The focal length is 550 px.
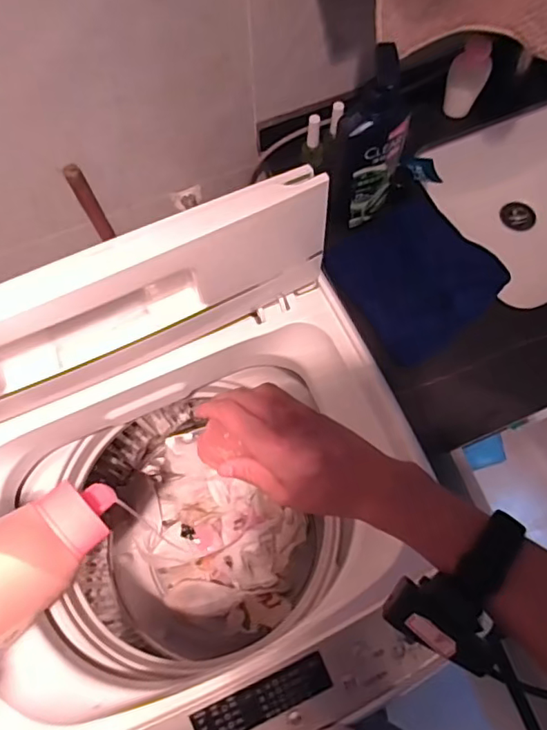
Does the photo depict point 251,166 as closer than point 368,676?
No

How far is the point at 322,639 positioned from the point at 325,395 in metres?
0.253

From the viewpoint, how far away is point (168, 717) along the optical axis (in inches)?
19.93

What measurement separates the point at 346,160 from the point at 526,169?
464 mm

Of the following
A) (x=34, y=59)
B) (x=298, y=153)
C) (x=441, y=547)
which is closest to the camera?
(x=441, y=547)

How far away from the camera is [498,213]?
0.936 metres

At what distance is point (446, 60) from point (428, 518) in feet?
2.137

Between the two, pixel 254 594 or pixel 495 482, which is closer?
pixel 254 594

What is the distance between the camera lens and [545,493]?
57.29 inches

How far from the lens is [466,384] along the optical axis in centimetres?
64.7

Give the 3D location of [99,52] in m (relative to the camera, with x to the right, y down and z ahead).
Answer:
(-0.189, -0.340, 0.597)

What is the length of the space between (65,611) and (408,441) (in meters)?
0.435

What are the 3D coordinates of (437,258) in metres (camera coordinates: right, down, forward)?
(0.208, -0.135, 0.696)

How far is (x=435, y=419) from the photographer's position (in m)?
0.639

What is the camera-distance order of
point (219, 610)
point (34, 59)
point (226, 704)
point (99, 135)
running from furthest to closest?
1. point (219, 610)
2. point (99, 135)
3. point (34, 59)
4. point (226, 704)

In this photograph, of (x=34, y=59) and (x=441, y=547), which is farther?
(x=34, y=59)

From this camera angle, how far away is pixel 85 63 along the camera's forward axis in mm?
599

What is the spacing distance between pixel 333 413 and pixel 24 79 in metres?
0.488

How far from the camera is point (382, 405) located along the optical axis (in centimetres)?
58.7

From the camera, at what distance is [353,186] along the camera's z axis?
2.140 ft

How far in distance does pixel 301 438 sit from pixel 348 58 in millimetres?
566

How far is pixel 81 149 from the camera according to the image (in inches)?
26.91

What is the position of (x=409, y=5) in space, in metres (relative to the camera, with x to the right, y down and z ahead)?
(0.130, -0.345, 0.526)
